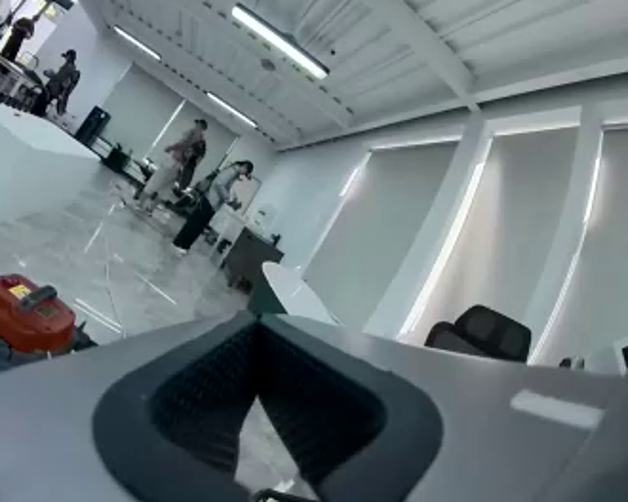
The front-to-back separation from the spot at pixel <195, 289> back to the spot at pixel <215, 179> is 0.72 metres.
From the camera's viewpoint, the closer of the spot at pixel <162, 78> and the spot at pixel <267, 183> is the spot at pixel <162, 78>.
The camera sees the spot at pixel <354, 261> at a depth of 3.16 metres.
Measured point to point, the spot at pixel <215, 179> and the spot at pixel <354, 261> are 2.02 metres apart.
